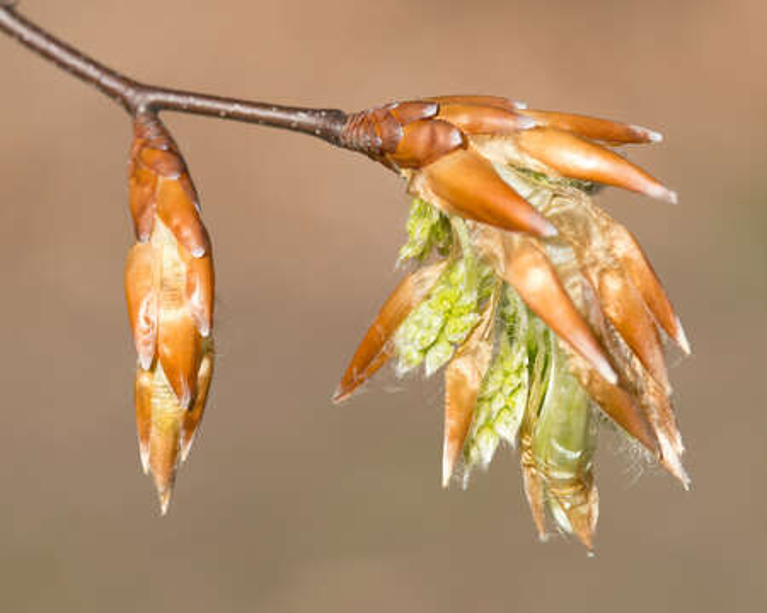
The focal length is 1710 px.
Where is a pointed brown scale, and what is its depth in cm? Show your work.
Position in the image: (176, 319)
Edges: (161, 222), (186, 407)
Apparent size = sqrt((186 - 161)**2 + (407 - 222)**2) = 187 px
Physical size ~ 1.0 cm
Depth = focal length * physical size / apparent size = 1710 * 1.0 / 187 = 9.1 cm
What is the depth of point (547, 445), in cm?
9.6
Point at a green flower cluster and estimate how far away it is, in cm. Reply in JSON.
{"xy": [501, 387], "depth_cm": 9.8}
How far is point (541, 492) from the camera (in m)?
0.098
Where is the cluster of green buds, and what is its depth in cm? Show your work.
Position in the image: (525, 295)
Edges: (464, 97), (590, 547)
Apparent size = sqrt((590 - 464)**2 + (547 - 97)**2) = 467 px
Physical size ~ 2.6 cm
Depth = focal length * physical size / apparent size = 1710 * 2.6 / 467 = 9.5 cm
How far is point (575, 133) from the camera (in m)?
0.094
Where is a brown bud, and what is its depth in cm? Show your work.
Position in the image: (167, 303)
Edges: (157, 120), (164, 511)
Apparent size = sqrt((164 - 157)**2 + (511 - 120)**2) = 391 px
Physical size ~ 2.2 cm
Depth = focal length * physical size / apparent size = 1710 * 2.2 / 391 = 9.6 cm
